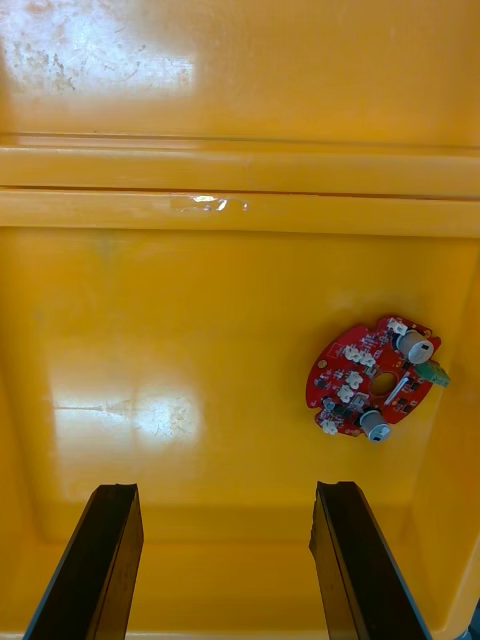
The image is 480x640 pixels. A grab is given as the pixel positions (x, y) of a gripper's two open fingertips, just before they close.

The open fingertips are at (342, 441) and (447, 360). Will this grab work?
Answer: Yes

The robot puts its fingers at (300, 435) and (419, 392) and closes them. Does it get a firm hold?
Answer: Yes

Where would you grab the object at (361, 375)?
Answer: [[325, 327], [434, 387]]

